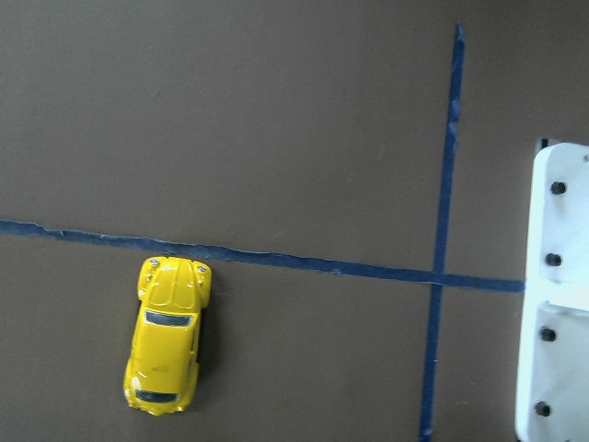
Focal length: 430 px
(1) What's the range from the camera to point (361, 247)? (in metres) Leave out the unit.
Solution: 0.319
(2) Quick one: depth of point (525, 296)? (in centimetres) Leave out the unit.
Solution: 34.1
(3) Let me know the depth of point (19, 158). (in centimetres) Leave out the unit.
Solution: 28.3
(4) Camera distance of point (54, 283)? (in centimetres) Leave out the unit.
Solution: 28.6
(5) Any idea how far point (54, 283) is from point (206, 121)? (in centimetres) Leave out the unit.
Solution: 15.0
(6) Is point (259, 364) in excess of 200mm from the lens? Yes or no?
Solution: Yes
